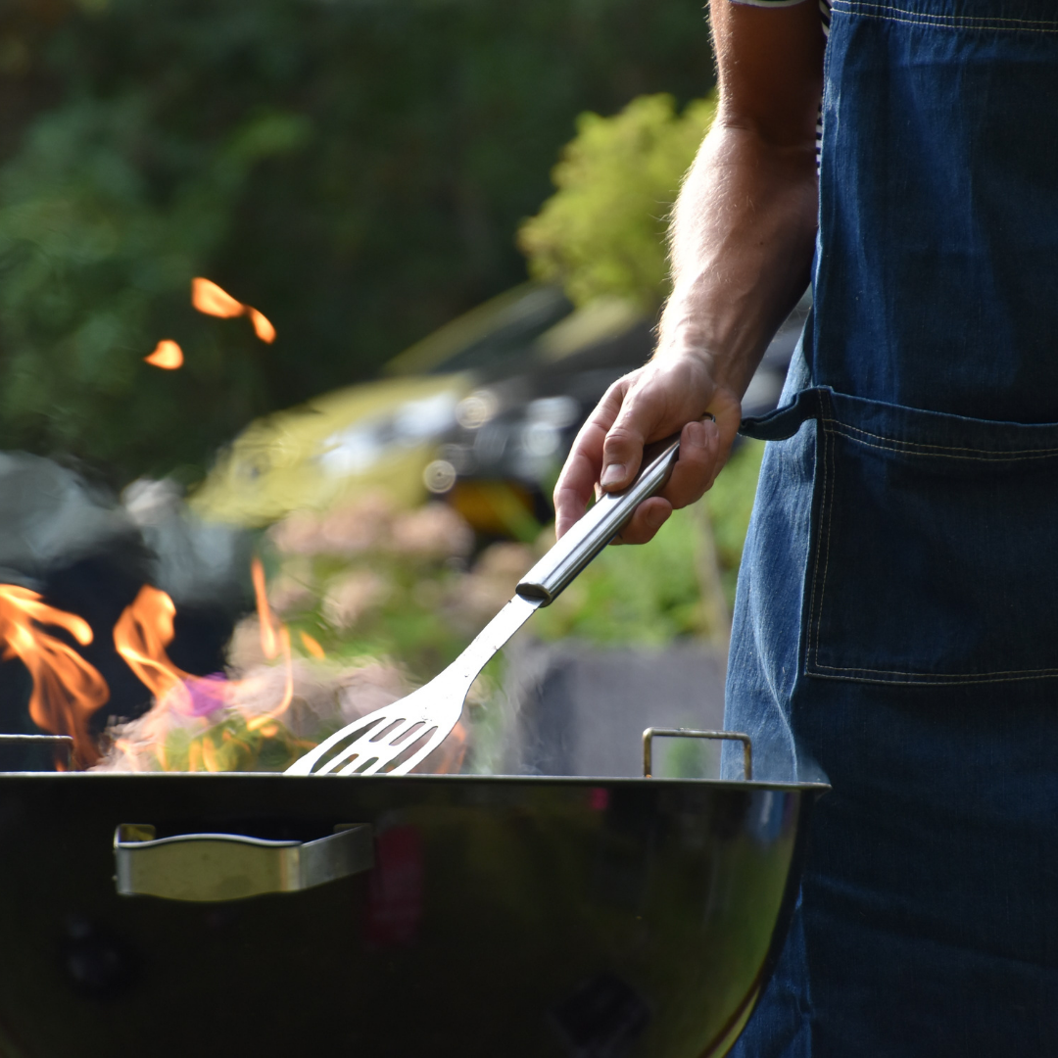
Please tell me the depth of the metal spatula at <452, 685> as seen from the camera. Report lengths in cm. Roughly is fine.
101 cm.
